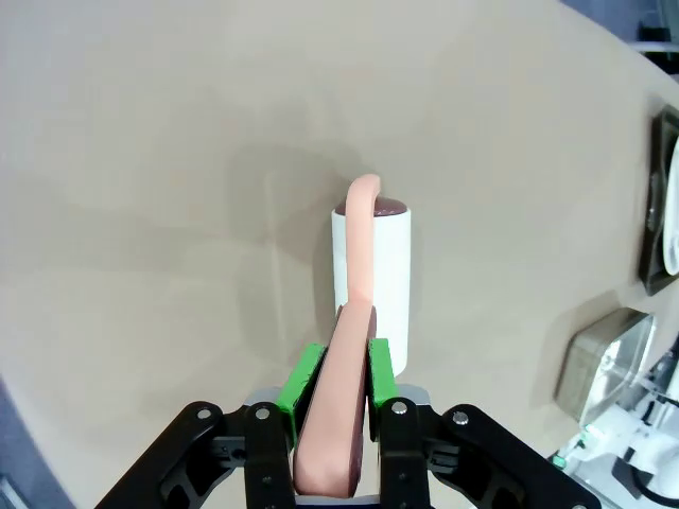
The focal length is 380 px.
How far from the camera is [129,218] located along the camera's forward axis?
0.181 m

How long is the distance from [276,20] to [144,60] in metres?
0.075

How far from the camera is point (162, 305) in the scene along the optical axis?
7.91 inches

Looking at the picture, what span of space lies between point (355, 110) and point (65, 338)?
0.218m

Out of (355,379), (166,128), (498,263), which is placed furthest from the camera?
(498,263)

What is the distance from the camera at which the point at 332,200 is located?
22.7 cm

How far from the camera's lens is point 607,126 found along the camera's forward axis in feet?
1.109

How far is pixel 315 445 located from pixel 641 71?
0.579 metres

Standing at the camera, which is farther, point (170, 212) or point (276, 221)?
point (276, 221)

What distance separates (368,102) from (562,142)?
210 mm

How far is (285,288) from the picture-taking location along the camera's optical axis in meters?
0.230

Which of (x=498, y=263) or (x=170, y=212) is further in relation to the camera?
(x=498, y=263)

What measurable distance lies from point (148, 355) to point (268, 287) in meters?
0.084

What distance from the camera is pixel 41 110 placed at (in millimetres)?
145

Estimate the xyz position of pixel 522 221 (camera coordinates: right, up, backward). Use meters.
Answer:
(0.157, 0.034, -0.304)

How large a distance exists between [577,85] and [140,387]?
44.5 centimetres

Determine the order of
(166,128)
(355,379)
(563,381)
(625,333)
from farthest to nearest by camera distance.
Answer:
(563,381)
(625,333)
(166,128)
(355,379)

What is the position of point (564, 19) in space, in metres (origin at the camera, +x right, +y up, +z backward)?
(0.220, 0.234, -0.276)

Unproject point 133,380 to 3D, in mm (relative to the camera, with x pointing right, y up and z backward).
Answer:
(-124, -72, -203)

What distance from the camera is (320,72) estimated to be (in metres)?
0.203

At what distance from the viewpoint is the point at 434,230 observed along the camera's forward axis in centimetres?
26.5

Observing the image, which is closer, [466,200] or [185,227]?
[185,227]

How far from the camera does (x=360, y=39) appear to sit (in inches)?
8.12
